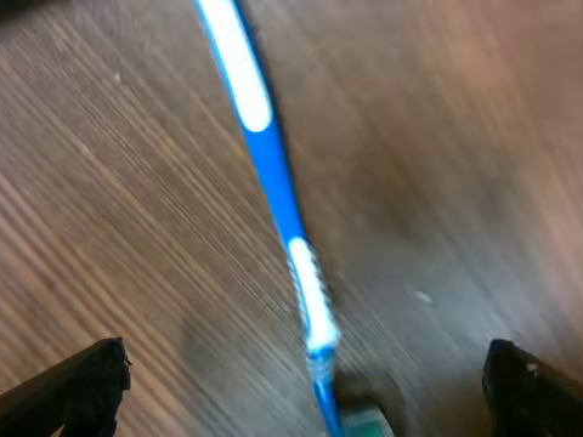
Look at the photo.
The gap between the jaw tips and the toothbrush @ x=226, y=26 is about 83 millimeters.
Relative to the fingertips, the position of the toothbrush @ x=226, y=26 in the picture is higher.
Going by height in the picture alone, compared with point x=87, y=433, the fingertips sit higher.
